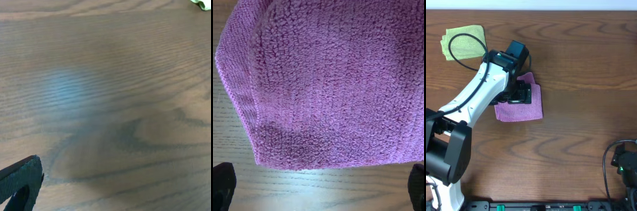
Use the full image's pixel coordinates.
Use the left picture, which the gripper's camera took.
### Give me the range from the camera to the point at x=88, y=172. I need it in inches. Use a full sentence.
The point at x=88, y=172 lies at roughly 7.9 inches from the camera.

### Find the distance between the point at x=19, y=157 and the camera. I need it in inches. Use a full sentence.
The estimated depth of the point at x=19, y=157 from the camera is 8.0 inches.

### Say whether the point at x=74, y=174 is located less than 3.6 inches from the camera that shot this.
Nope

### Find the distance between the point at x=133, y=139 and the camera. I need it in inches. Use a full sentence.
The camera's distance to the point at x=133, y=139 comes out to 8.5 inches.

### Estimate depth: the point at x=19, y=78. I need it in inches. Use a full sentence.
The camera's distance to the point at x=19, y=78 comes out to 9.5 inches.

